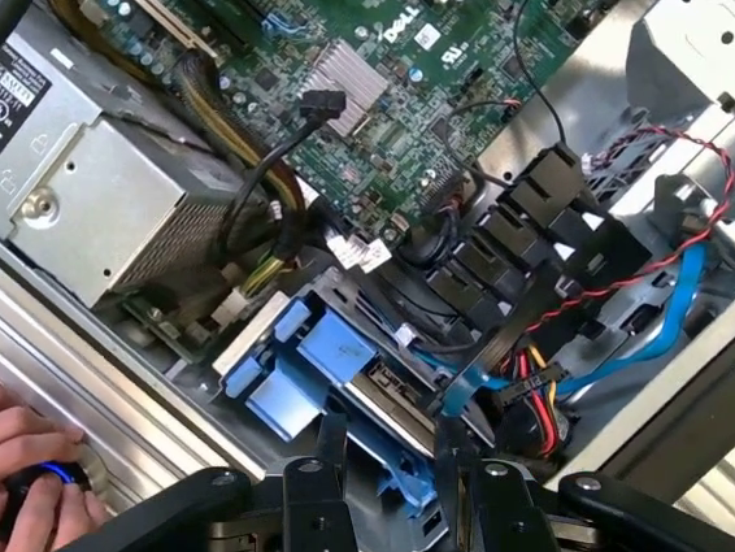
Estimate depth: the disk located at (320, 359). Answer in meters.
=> 0.212 m
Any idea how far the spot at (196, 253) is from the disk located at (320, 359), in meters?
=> 0.111 m
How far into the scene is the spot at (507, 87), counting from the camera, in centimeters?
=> 33.4 cm
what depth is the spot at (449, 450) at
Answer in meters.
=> 0.130 m
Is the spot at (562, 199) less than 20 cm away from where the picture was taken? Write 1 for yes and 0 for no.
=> 0
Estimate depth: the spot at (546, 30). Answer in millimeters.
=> 330 mm
